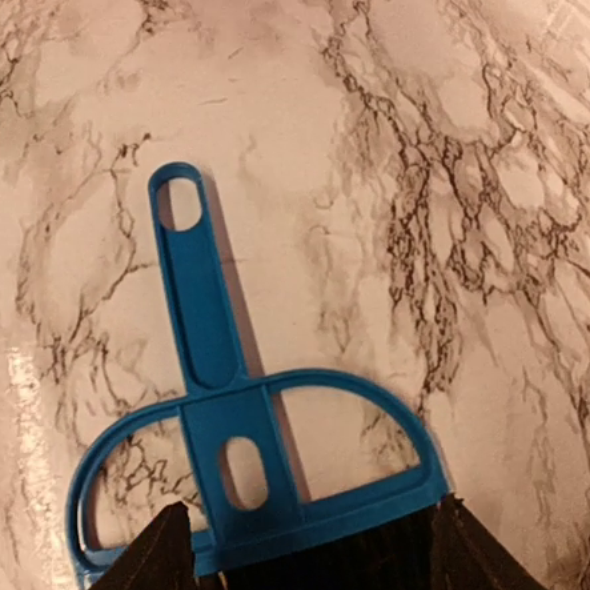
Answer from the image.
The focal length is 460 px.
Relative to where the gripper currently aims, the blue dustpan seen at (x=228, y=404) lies 0.9 inches to the left and 0.2 inches up.
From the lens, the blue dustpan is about 5.0 inches away.
